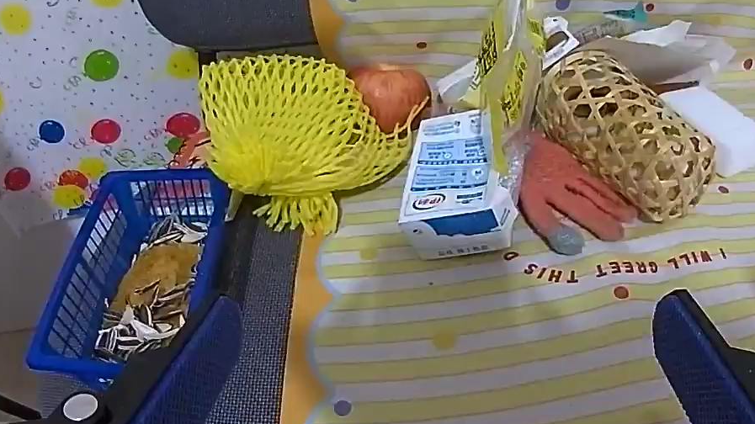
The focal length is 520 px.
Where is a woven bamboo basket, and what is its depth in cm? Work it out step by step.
Location: (597, 109)
Endpoints: (594, 171), (656, 97)
Size in the image = √((656 − 594)² + (171 − 97)²) = 97 px
Physical size ≈ 6.9 cm
Depth = focal length × physical size ÷ size in the image = 520 × 6.9 ÷ 97 = 37.0 cm
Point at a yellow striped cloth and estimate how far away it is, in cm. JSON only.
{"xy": [480, 402], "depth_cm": 25.7}
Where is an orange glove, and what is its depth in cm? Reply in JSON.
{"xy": [555, 182], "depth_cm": 36.7}
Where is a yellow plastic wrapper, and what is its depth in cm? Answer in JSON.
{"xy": [293, 129], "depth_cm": 34.2}
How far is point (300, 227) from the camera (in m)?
0.377
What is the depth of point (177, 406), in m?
0.076
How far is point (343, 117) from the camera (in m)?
0.375
